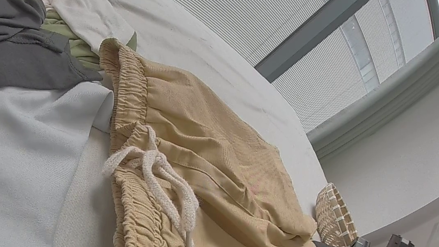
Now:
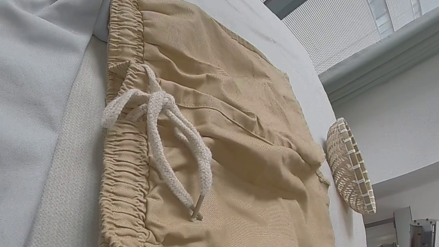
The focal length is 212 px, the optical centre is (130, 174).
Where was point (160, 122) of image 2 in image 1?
moved
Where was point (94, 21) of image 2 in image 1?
[93, 119]
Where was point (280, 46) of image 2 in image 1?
[270, 115]
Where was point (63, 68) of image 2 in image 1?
[59, 176]
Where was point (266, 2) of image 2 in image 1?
[257, 66]
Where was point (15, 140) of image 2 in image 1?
out of view
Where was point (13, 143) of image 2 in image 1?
out of view
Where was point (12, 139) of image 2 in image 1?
out of view
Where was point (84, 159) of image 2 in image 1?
out of view
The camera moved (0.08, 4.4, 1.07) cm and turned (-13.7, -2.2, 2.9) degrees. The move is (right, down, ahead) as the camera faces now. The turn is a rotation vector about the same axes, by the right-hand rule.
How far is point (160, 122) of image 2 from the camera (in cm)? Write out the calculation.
Same point in image 1: it moved, so can't triangulate
Depth: about 14.3 cm
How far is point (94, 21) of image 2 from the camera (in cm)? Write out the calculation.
Same point in image 1: (93, 119)
Lens distortion: too large to triangulate
Depth: about 16.0 cm
